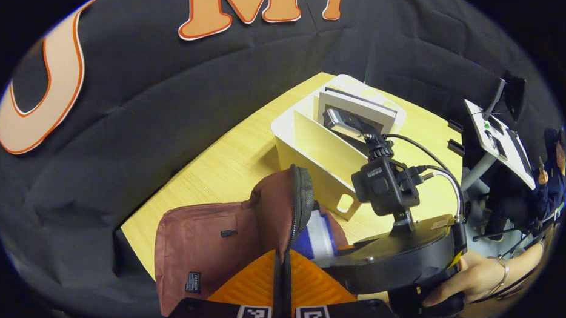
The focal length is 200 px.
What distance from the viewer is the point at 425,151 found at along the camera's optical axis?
0.279 m

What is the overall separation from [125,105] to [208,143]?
12.55 inches

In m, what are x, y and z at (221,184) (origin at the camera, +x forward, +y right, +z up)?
(0.505, -0.168, -0.077)

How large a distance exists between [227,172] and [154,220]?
26.5 centimetres

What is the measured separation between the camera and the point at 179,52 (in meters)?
0.290

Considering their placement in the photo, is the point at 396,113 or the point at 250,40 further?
the point at 250,40

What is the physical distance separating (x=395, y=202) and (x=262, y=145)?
18.42 inches

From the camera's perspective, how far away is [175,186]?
49.9cm

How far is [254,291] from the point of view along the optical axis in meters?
0.079

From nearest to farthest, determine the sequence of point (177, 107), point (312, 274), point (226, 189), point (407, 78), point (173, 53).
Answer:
point (312, 274) < point (173, 53) < point (177, 107) < point (226, 189) < point (407, 78)

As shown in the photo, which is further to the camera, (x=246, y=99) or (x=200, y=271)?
(x=246, y=99)

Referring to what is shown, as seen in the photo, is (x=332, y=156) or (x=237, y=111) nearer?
(x=332, y=156)

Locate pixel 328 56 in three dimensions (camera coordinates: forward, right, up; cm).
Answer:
(86.0, 23.8, 60.7)

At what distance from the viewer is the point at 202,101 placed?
0.438 meters

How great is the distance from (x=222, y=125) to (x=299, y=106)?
266 mm

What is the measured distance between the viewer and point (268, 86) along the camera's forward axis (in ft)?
2.094

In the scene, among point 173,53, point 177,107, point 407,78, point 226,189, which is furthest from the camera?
point 407,78

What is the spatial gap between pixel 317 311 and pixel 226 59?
1.706 feet

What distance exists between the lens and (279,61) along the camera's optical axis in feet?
1.864

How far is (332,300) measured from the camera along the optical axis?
7.0 cm

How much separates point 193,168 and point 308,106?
0.387 metres

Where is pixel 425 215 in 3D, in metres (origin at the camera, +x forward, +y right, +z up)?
(0.404, 0.390, -0.163)

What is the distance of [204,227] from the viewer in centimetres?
34.4
